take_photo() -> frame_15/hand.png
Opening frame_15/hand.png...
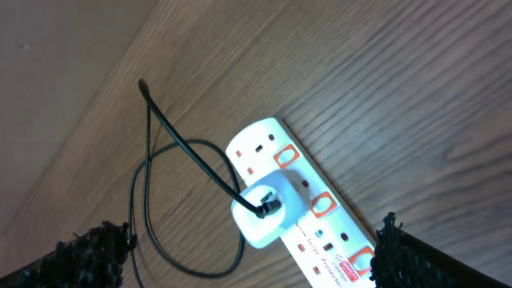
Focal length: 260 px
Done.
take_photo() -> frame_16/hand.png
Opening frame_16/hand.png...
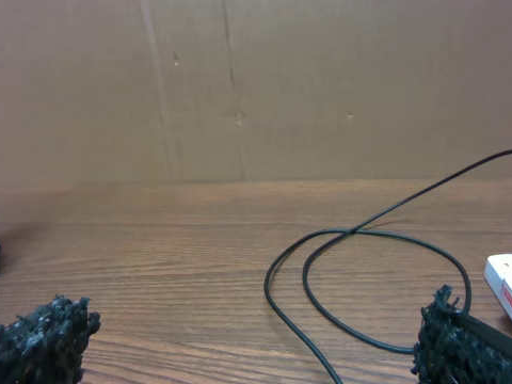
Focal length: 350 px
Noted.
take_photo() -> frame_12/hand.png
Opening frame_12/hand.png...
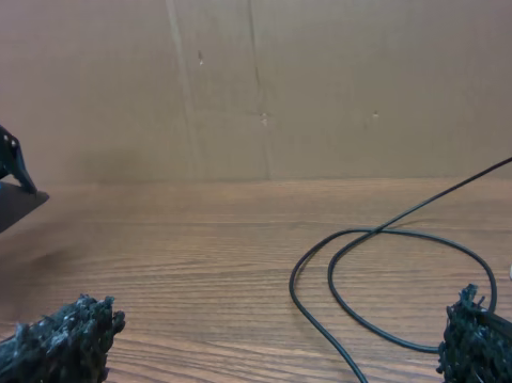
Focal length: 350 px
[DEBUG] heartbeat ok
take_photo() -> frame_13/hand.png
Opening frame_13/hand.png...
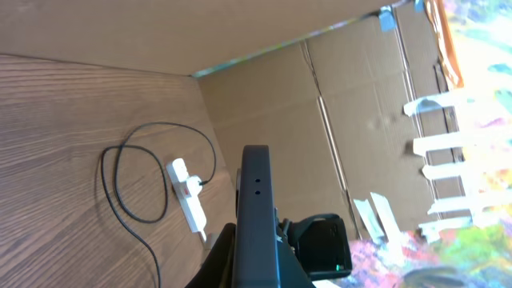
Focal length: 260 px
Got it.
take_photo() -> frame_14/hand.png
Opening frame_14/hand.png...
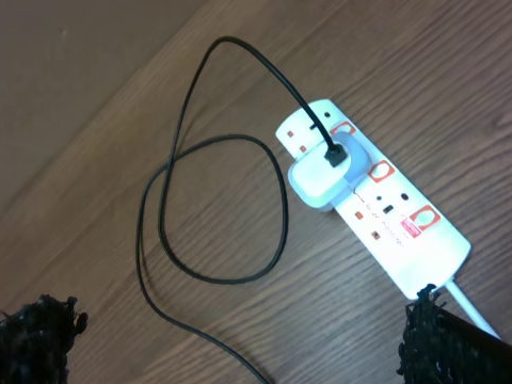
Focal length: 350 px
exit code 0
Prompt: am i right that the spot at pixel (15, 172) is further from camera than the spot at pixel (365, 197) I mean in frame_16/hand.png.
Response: yes

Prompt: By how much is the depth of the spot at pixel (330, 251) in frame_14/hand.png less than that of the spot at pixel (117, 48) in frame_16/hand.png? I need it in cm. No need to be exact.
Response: 27

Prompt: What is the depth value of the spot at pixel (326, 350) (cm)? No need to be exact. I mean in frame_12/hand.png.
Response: 30

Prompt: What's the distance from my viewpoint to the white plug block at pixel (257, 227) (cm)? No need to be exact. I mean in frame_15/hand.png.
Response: 22

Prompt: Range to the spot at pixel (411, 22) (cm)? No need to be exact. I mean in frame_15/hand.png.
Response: 22

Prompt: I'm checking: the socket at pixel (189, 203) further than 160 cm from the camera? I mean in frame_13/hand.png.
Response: no

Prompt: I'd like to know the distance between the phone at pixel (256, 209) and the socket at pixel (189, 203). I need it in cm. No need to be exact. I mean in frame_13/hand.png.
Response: 66

